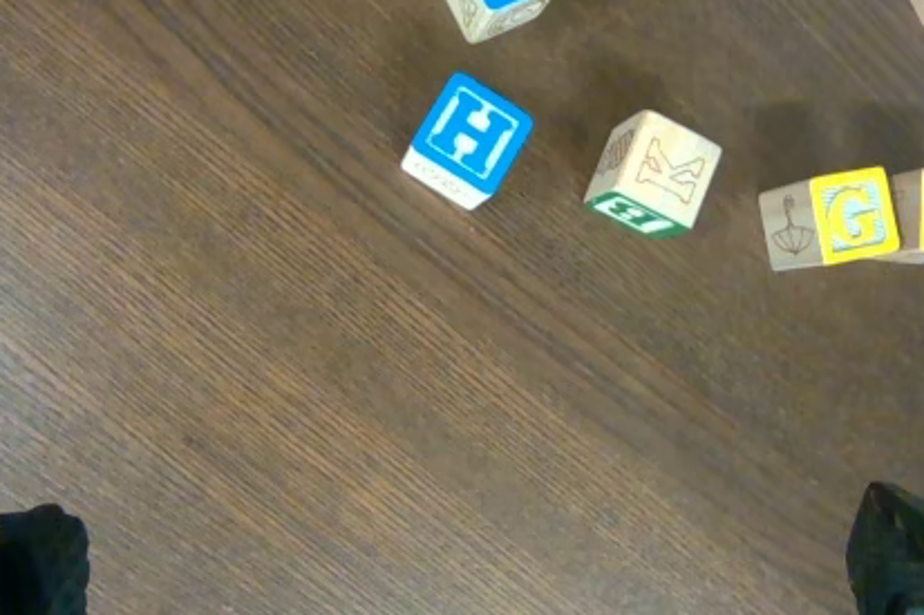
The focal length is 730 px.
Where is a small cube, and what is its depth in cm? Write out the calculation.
Pixel: (656, 168)
Endpoints: (604, 155), (703, 196)
Size in pixels = √((703 - 604)² + (196 - 155)²) = 107 px
Real size ≈ 3.6 cm
Depth = focal length · real size / size in pixels = 730 · 3.6 / 107 = 24.6 cm
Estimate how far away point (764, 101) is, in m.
0.28
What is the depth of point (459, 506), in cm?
25.1
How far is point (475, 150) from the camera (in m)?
0.23
